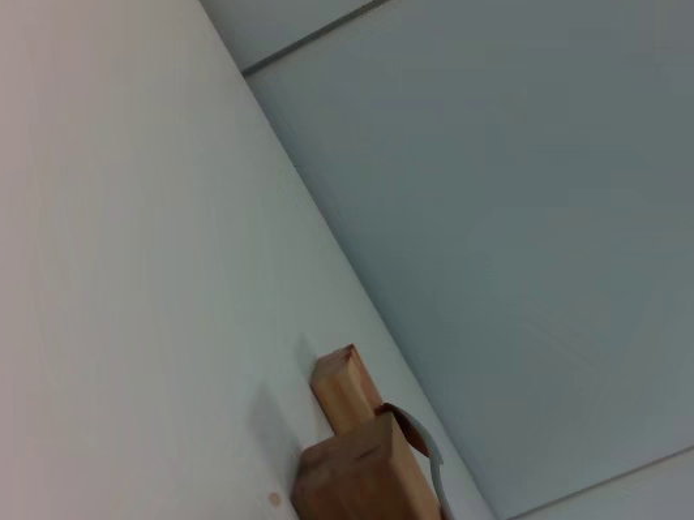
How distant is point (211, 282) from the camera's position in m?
0.220

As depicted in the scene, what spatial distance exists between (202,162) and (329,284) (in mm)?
138

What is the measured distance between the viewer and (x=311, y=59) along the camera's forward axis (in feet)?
1.449

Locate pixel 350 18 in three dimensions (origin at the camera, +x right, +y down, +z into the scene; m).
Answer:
(0.002, -0.130, 0.433)

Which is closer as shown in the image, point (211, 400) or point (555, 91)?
point (211, 400)

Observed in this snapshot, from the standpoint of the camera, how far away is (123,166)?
19.7 cm

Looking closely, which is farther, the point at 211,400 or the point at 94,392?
the point at 211,400

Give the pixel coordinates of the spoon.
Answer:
[437, 494]

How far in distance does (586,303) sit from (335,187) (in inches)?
7.39

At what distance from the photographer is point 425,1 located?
43.1cm

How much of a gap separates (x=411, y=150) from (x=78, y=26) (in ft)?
0.917

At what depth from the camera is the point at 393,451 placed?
0.640 ft

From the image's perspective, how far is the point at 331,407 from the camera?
26.5 cm

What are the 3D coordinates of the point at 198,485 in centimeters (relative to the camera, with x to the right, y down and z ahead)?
(-2.9, 4.4, 15.5)

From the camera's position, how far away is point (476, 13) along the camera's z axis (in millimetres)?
435

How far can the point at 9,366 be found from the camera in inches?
4.58

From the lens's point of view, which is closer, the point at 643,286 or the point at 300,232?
the point at 300,232

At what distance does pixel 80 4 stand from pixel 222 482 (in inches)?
5.50
